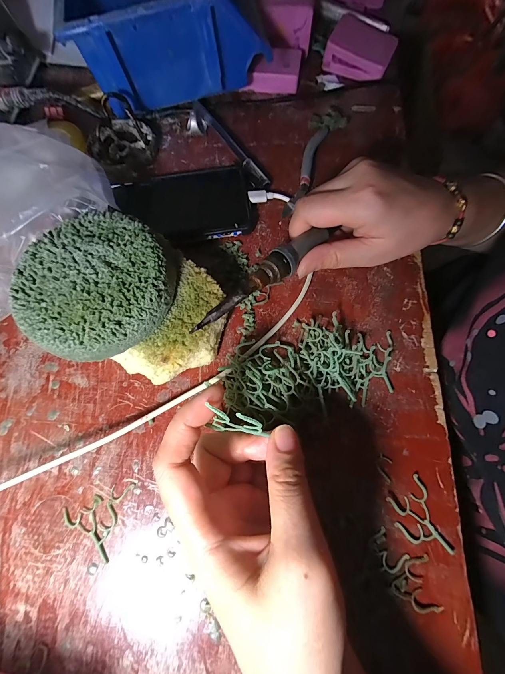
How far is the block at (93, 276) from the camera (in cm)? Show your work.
Endpoints: (9, 286), (177, 285)
True size: about 11.2 cm
Size in the image = sqrt((177 - 9)^2 + (286 - 285)^2) = 168 px
Focal length: about 280 px
Distance = focal length * true size / size in the image = 280 * 11.2 / 168 = 18.7 cm
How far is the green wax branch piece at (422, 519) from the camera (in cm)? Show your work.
Endpoints: (414, 473), (452, 555)
True size: about 6.1 cm
Size in the image = sqrt((452 - 414)^2 + (555 - 473)^2) = 90 px
Distance = focal length * true size / size in the image = 280 * 6.1 / 90 = 19.0 cm
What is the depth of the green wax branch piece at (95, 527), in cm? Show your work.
Endpoints: (134, 481), (105, 563)
True size: about 6.0 cm
Size in the image = sqrt((134 - 105)^2 + (563 - 481)^2) = 87 px
Distance = focal length * true size / size in the image = 280 * 6.0 / 87 = 19.3 cm
